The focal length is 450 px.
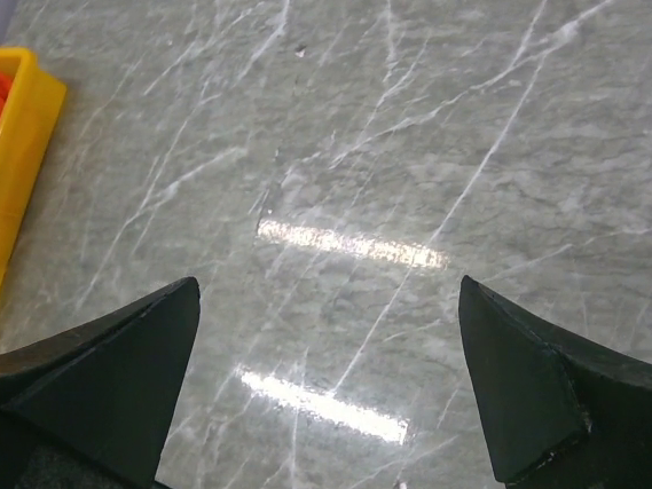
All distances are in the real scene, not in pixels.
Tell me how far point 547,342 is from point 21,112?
0.596m

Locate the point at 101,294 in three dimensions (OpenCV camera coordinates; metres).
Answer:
(-0.232, 0.052, 0.474)

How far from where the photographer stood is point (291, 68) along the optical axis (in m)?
0.433

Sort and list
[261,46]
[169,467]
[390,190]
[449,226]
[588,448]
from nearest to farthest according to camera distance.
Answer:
[588,448], [449,226], [390,190], [169,467], [261,46]

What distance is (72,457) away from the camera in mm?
84

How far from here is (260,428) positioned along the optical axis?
37.3 centimetres

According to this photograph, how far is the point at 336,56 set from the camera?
415 millimetres

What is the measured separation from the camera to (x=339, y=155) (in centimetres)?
39.3

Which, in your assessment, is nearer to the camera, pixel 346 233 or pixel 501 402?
pixel 501 402

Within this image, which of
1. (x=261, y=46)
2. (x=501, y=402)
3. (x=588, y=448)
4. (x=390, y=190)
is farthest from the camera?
(x=261, y=46)

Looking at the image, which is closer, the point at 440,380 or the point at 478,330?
the point at 478,330

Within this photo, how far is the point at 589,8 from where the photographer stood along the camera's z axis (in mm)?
331

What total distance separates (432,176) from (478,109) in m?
0.065

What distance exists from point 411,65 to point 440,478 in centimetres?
32.4

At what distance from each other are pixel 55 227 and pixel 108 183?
0.285 ft

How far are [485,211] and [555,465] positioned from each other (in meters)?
0.272

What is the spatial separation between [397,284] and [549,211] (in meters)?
0.123

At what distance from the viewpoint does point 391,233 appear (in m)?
0.360

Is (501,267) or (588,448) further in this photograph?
(501,267)

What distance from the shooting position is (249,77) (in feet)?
1.484

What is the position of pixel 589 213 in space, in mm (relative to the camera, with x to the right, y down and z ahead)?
(183, -21, 305)

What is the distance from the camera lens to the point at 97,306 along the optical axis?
1.553ft

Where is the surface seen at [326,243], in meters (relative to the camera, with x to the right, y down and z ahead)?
(0.000, -0.001, 0.382)
